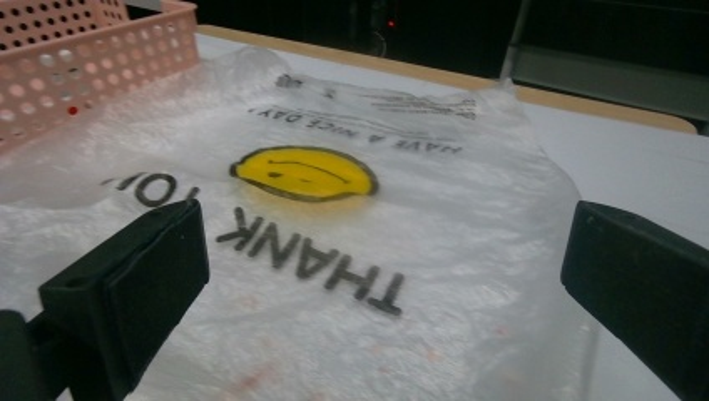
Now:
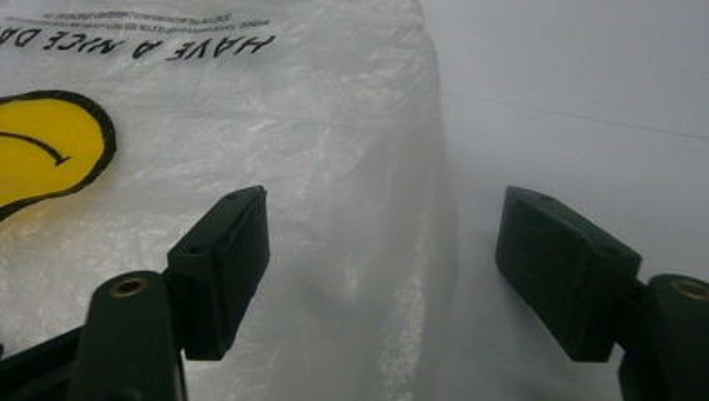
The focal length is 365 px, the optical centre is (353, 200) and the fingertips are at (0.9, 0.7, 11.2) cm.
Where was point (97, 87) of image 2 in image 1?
[353, 151]
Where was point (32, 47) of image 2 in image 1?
[299, 124]
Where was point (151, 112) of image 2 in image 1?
[393, 168]
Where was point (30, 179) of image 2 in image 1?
[334, 187]
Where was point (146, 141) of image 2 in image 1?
[395, 181]
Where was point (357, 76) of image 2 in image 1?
[518, 172]
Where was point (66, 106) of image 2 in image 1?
[335, 156]
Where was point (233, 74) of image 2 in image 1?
[440, 160]
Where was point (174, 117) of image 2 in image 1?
[409, 173]
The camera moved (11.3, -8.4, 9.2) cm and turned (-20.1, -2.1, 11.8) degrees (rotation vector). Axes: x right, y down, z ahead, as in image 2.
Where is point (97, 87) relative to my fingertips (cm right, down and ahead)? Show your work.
In image 1: (353, 151)
Lens distortion: small
With the camera's turn undone = (353, 151) rotated by (20.1, 2.1, -11.8) degrees = (342, 9)
Shift in x = 342 - 97 = 245 px
Pixels from centre = 342 - 353 = -11 px
Depth = (focal length × move right - pixels from centre × move ahead) / shift = (365 × 11.3 - (-11) × 9.2) / 245 = (4124.5 - (-101.2)) / 245 = 4225.7 / 245 = 17.2 cm
Right of the camera ≈ -12.2 cm
Down from the camera ≈ -5.4 cm
From the fingertips = (right, down, depth) - fingertips = (-12.2, -5.4, 17.2) - (0.9, 0.7, 11.2) = (-13.1, -6.1, 6.0) cm
Between the fingers? no
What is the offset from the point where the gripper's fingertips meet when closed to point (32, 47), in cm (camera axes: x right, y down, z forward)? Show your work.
In image 1: (299, 124)
Lens distortion: small
With the camera's turn undone = (299, 124) rotated by (20.1, 2.1, -11.8) degrees = (275, -11)
Shift in x = 275 - 32 = 243 px
Pixels from centre = 275 - 353 = -78 px
Depth = (focal length × move right - pixels from centre × move ahead) / shift = (365 × 11.3 - (-78) × 9.2) / 243 = (4124.5 - (-717.6)) / 243 = 4842.1 / 243 = 19.9 cm
Right of the camera ≈ -17.7 cm
Down from the camera ≈ -8.4 cm
From the fingertips = (right, down, depth) - fingertips = (-17.7, -8.4, 19.9) - (0.9, 0.7, 11.2) = (-18.6, -9.1, 8.7) cm
Between the fingers? no
